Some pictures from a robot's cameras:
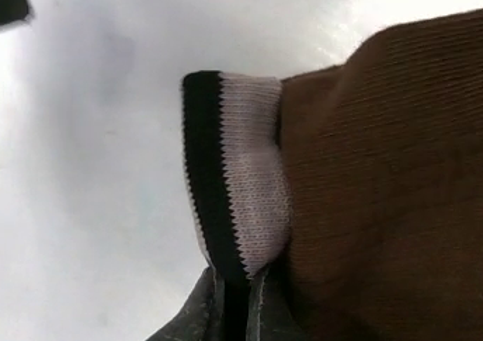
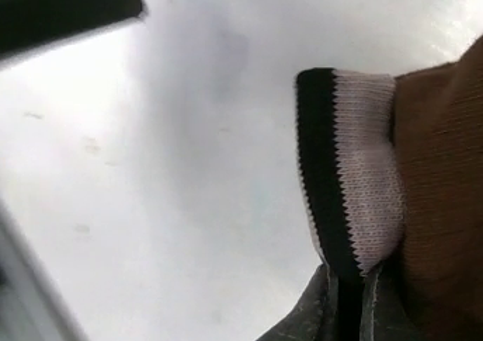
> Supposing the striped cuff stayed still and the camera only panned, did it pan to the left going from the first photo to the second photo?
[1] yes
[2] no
[1] yes
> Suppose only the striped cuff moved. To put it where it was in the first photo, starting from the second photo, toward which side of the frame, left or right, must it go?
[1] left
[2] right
[1] left
